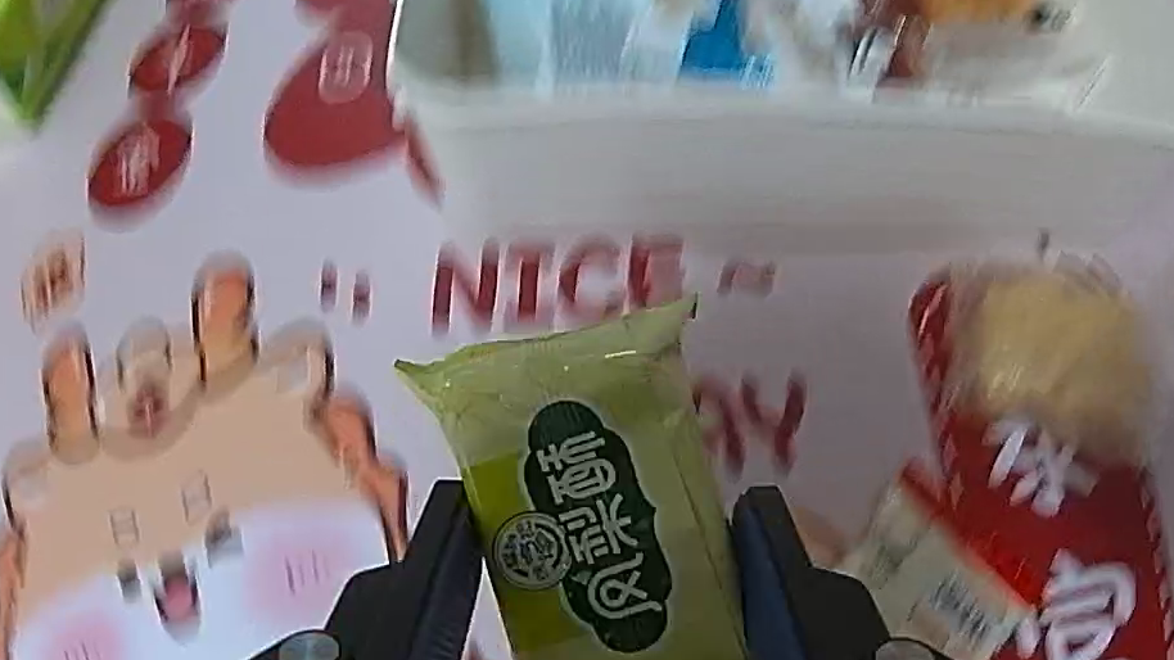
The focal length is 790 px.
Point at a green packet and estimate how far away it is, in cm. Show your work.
Pixel: (617, 532)
Edge pixels: (488, 571), (730, 514)
Size in pixels = sqrt((730 - 488)^2 + (571 - 514)^2) = 249 px
True size: about 3.6 cm
Depth = focal length * true size / size in pixels = 790 * 3.6 / 249 = 11.4 cm
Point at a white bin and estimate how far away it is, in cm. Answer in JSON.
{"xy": [858, 140], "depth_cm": 23.4}
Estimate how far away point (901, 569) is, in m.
0.222
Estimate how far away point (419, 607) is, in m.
0.086
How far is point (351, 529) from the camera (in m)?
0.242
